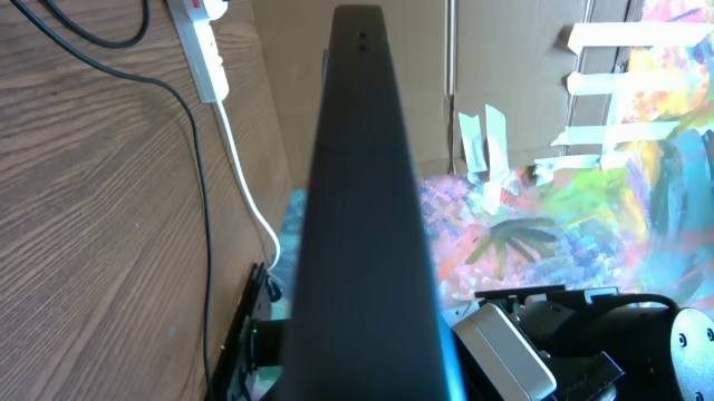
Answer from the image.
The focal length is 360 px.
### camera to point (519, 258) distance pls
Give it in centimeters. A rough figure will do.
Approx. 116 cm

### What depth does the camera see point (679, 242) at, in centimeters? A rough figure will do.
Approx. 115 cm

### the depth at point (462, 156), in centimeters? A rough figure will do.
Approx. 100 cm

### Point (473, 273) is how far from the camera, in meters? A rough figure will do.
Approx. 1.18 m

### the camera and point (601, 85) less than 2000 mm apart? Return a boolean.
True

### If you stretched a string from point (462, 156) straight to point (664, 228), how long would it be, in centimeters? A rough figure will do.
Approx. 72 cm

